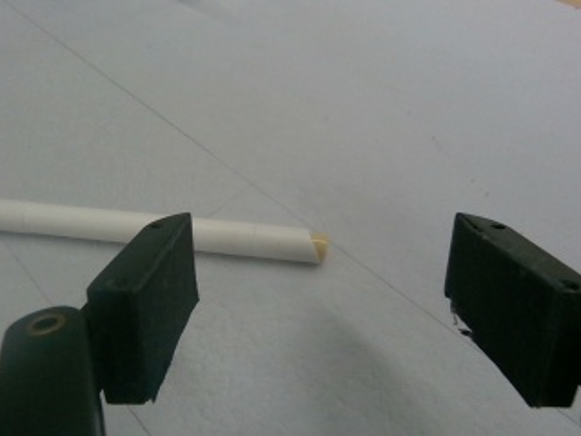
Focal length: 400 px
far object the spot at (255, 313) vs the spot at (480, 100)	the spot at (480, 100)
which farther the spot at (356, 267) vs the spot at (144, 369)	the spot at (356, 267)
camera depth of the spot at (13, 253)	6.2 inches
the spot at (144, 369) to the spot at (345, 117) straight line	7.0 inches
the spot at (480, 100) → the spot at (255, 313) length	7.2 inches
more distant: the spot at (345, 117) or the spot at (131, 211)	the spot at (345, 117)
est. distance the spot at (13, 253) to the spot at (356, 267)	5.4 inches
